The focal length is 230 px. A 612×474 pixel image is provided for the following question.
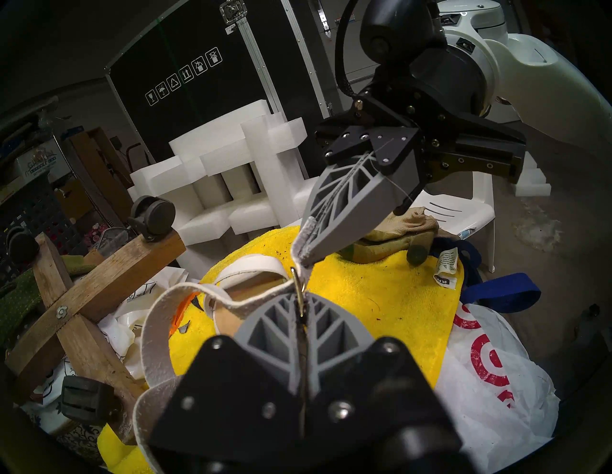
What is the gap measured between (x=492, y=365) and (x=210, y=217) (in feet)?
3.602

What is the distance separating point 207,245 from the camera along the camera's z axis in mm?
1107

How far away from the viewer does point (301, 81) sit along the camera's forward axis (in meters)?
0.939

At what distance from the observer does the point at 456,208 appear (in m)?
0.978

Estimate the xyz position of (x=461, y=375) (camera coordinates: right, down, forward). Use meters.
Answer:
(0.104, 0.094, 0.135)

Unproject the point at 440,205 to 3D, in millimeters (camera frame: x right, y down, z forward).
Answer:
(633, -136, 1037)

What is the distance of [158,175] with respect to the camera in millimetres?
911

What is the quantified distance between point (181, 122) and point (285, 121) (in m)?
0.564

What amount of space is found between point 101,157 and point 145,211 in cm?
290.9

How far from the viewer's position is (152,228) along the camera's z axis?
249 mm

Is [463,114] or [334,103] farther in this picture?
[334,103]

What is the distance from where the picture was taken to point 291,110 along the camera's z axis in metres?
1.014

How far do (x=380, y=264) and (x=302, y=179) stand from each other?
2.645 ft

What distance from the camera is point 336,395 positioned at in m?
0.058

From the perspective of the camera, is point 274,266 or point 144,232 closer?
point 274,266

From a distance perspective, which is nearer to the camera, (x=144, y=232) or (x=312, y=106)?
(x=144, y=232)

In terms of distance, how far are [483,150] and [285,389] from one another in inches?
5.36

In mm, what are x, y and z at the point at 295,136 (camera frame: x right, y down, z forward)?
(-32, -367, 851)

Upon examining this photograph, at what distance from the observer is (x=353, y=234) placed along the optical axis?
4.90 inches

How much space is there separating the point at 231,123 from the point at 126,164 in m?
2.258

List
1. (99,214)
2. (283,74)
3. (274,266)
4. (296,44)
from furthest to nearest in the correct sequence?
(99,214), (283,74), (296,44), (274,266)

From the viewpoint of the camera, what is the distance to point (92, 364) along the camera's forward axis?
0.568 feet

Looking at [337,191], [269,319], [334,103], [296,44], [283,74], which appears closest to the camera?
[269,319]
